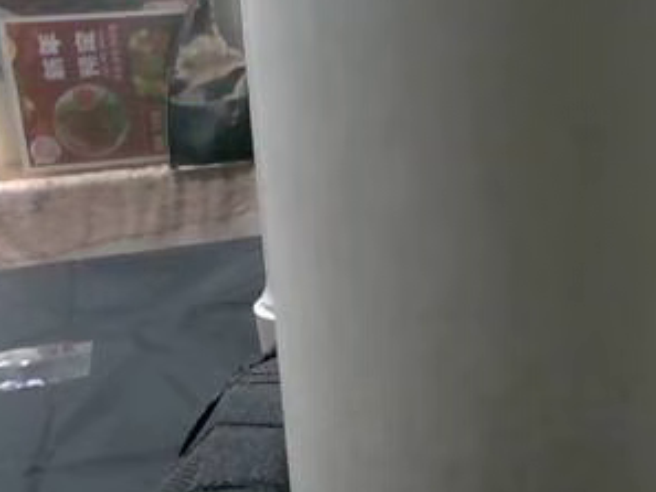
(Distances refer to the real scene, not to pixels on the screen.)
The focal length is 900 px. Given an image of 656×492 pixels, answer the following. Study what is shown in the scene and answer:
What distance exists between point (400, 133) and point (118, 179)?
1.09 metres

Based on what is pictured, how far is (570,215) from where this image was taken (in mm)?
53

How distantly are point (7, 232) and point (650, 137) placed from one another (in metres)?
1.13

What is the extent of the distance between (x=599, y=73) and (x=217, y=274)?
68.6 centimetres

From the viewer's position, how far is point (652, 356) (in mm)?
52

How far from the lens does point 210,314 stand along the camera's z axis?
656 millimetres

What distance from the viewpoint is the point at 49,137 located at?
112.5 centimetres

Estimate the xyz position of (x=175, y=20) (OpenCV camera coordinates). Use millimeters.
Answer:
(-183, -274, 1110)

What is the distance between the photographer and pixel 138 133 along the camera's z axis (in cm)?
113.6

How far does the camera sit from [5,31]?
1.09 meters

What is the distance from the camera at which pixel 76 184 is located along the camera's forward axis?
1.11 meters

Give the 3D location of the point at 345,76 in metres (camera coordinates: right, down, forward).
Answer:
(0.001, -0.011, 0.056)

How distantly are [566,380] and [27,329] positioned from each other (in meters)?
0.65

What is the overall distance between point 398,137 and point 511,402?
0.02 meters

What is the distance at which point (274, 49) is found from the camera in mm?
59

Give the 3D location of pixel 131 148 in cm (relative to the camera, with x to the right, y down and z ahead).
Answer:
(-24.2, -12.1, 114.0)

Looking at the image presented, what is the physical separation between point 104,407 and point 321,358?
20.00 inches

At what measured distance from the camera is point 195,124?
1126 mm
